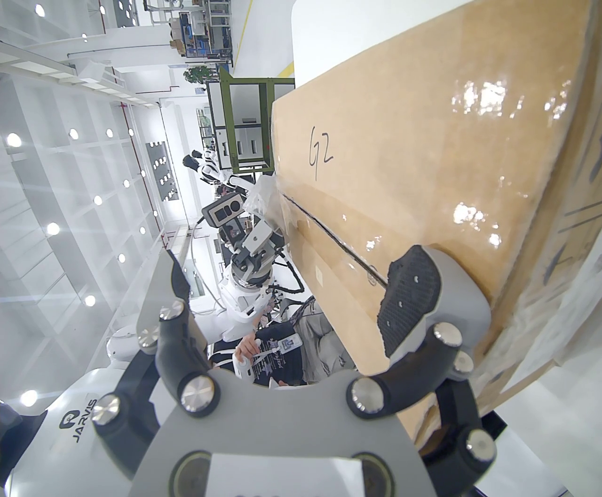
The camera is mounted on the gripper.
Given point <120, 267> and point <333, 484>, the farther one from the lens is point <120, 267>.
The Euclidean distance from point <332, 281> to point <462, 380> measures 15.0 cm.
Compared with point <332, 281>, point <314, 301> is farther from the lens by 91.0 cm.
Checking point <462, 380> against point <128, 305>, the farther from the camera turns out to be point <128, 305>.
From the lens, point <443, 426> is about 6.2 cm away.
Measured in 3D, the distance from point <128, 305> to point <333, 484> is 649.6 cm.
